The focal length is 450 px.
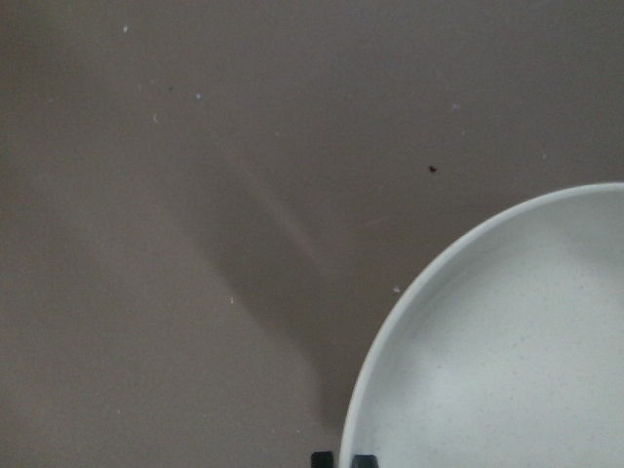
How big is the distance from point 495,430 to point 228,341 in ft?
0.345

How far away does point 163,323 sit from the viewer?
0.169m

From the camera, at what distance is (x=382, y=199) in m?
0.174

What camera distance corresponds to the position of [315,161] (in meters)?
0.173

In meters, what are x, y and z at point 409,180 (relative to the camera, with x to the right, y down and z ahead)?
(0.038, -0.022, 0.175)

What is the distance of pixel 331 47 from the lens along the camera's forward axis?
17.3 centimetres

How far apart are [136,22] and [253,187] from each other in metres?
0.075

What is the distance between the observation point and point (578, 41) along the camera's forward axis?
179mm

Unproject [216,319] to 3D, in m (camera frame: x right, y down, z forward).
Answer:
(-0.036, 0.031, 0.170)

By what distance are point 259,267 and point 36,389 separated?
93mm

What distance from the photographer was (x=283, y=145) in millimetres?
172

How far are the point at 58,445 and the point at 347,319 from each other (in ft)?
0.382

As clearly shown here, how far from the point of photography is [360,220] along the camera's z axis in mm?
174

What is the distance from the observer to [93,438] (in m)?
0.167

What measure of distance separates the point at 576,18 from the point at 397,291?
0.130 metres

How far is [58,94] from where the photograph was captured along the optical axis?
16.7 cm

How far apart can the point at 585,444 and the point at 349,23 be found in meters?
0.184

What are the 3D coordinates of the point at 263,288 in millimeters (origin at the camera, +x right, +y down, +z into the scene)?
(-18, 19, 171)
